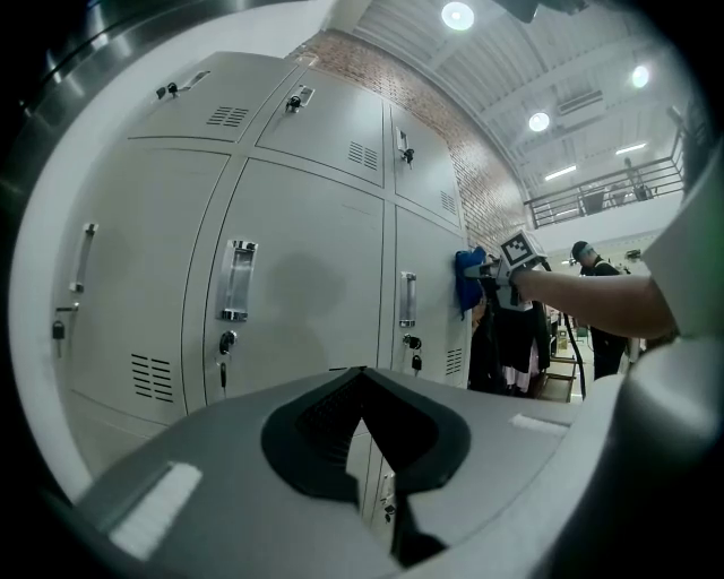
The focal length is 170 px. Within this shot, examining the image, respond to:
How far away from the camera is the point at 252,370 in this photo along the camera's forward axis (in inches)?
7.52

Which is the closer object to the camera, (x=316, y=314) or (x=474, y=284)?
(x=316, y=314)

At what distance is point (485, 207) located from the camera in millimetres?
2114

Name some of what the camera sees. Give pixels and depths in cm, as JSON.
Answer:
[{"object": "cloth", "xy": [468, 285], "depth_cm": 40.6}]

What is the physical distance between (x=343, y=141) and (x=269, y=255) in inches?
11.61

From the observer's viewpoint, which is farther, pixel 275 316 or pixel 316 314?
pixel 316 314

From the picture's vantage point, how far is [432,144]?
1.614 feet

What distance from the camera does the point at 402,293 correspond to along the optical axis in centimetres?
32.3

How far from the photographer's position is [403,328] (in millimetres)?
315

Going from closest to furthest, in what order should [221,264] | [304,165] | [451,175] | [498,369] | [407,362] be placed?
1. [221,264]
2. [304,165]
3. [407,362]
4. [451,175]
5. [498,369]

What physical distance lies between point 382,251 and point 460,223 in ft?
1.138

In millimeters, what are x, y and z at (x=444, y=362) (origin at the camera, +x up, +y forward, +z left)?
(-176, 366, -193)

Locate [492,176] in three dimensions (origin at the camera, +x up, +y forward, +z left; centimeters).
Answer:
(229.1, 261.5, -265.1)

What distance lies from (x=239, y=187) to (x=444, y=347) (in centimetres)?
50.5

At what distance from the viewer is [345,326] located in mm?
261

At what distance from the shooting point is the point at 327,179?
27.3 centimetres

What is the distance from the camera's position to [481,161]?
2.480 meters

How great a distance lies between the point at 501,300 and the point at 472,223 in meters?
1.956
